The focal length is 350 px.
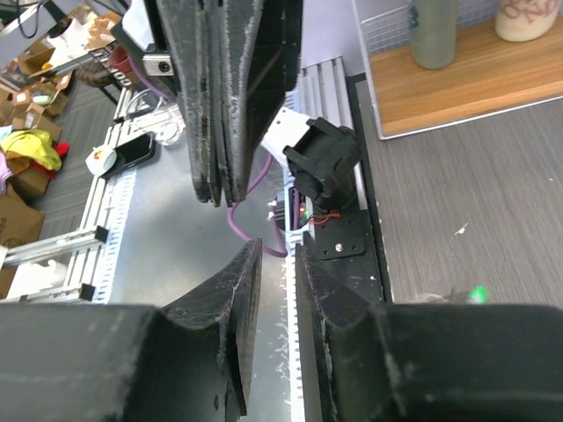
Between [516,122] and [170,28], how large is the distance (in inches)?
20.38

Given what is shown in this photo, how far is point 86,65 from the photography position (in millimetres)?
1347

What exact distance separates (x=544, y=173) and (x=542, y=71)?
0.533ft

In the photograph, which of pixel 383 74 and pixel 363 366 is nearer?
pixel 363 366

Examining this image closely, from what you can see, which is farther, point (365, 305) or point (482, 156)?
point (482, 156)

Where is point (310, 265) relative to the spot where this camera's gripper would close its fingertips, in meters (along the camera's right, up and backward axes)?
(0.012, 0.000, 0.036)

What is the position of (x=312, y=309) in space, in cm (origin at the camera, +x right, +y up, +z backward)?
(0.7, -2.3, -8.1)

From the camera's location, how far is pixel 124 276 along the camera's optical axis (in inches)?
24.13

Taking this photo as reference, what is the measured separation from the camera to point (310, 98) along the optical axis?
0.647 m

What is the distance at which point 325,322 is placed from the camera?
6.5 cm

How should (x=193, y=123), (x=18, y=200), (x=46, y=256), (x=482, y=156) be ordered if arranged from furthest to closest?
(x=18, y=200)
(x=46, y=256)
(x=482, y=156)
(x=193, y=123)

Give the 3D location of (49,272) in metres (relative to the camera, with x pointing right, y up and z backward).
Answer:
(-0.466, -0.125, -0.681)

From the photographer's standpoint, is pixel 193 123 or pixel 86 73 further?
pixel 86 73

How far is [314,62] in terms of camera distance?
2.249 ft

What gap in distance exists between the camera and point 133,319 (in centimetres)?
3.4

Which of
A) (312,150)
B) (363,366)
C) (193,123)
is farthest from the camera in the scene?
(312,150)

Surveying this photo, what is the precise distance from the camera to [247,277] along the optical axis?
0.344 ft

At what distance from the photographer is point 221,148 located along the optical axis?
11.8 centimetres

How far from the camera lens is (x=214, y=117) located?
0.117 meters

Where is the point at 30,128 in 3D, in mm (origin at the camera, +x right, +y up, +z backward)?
(-1755, 569, -2368)

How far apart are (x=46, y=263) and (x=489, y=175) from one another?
830mm

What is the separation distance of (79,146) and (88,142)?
80mm

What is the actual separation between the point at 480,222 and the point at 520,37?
304 millimetres

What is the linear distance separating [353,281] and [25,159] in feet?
8.192

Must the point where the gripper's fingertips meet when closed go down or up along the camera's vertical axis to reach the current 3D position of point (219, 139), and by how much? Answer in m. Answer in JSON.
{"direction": "up", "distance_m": 0.042}

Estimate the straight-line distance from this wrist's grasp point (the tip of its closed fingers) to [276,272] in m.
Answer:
0.366

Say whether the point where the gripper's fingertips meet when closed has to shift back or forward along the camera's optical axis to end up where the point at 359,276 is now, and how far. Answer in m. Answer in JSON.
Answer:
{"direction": "forward", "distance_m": 0.311}
